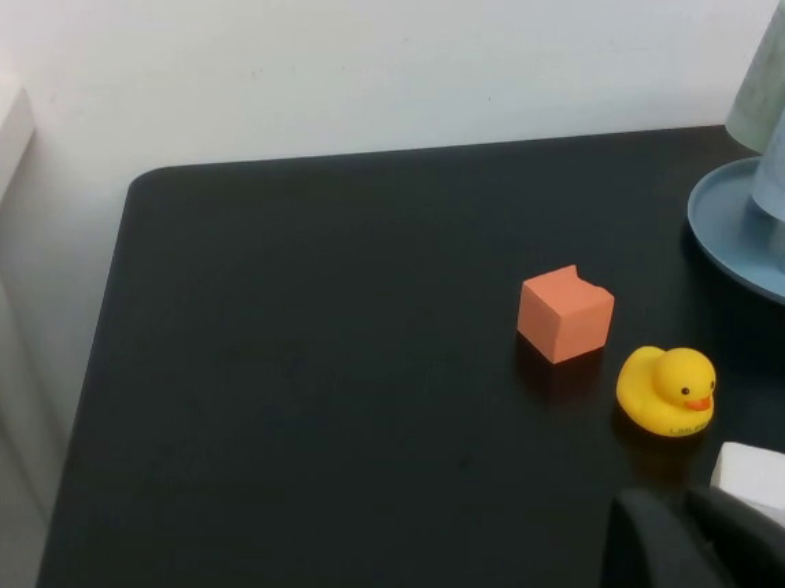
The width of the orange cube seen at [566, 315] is 5.8 centimeters.
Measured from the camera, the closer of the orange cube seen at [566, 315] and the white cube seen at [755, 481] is the white cube.
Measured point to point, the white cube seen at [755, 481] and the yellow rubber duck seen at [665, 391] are 6.5 centimeters apart.
